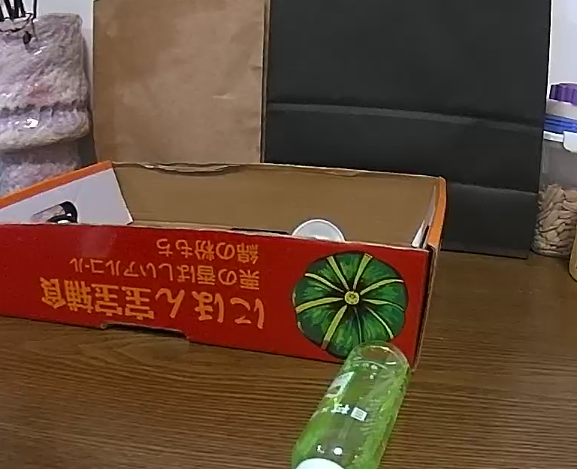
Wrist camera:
The distance between the lens and the spot at x=263, y=462 is 221 mm.
With the spot at x=36, y=411 set to zero depth, the spot at x=547, y=237 sits at 258 mm.
In camera coordinates, the spot at x=488, y=191 has a depth of 498 mm.
From where the picture was taken, the spot at x=21, y=8 is about 524 mm away.
The distance between the camera and the spot at x=391, y=72 comes out to 493 mm.
The spot at x=484, y=106 has a depth from the camera of 481 mm.
